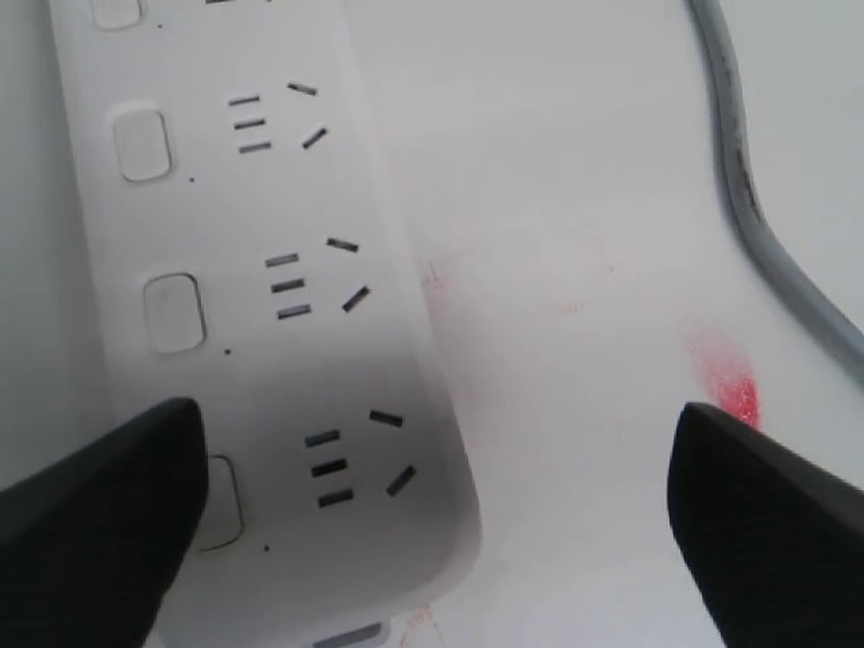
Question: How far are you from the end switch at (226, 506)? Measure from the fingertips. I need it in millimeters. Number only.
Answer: 45

